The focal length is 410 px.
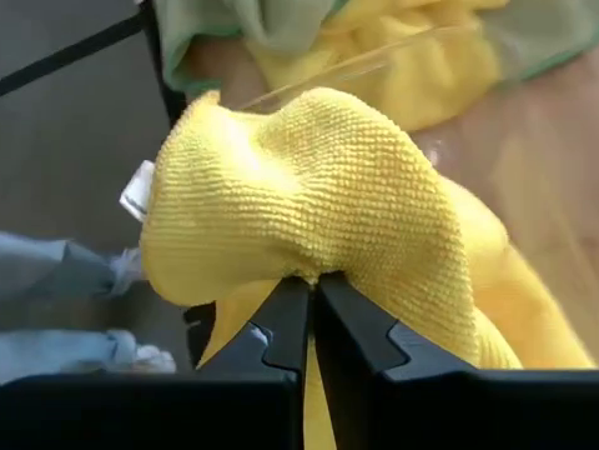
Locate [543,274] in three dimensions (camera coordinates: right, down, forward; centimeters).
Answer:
(15.3, 3.1, 26.1)

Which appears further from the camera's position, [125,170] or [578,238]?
[125,170]

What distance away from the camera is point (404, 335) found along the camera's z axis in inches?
2.75

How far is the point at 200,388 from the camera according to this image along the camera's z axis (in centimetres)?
3.3

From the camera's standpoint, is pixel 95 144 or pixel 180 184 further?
pixel 95 144

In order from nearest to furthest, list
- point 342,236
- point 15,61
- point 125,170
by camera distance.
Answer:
point 342,236 < point 125,170 < point 15,61

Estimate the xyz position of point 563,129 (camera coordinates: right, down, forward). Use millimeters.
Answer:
(171, -62, 271)

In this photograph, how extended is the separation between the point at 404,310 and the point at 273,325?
0.156ft

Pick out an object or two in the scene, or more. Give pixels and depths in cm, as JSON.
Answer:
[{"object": "yellow towel", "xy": [317, 188], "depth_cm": 10.2}]

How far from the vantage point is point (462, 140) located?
28.2 cm

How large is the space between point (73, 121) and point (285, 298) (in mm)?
1680

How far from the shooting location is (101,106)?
4.773 feet

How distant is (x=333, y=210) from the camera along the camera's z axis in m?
0.100

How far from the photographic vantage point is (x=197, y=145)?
0.112 metres

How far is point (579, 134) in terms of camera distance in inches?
10.55

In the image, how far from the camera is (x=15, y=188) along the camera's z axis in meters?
1.492

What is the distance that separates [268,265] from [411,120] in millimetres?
216

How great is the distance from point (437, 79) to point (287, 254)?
0.740 ft
